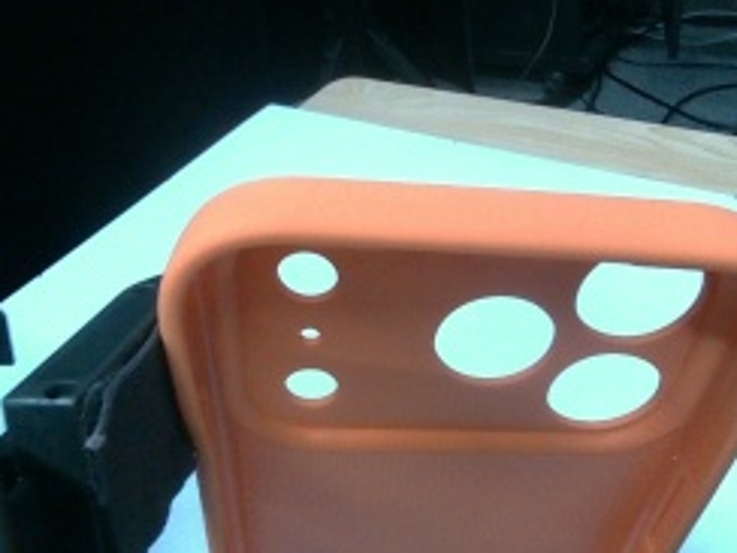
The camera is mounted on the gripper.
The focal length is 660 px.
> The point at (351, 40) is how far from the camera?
Maybe 153.1 centimeters.
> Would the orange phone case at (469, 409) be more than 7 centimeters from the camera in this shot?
yes
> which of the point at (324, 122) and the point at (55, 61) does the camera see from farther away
The point at (55, 61) lies farther out.
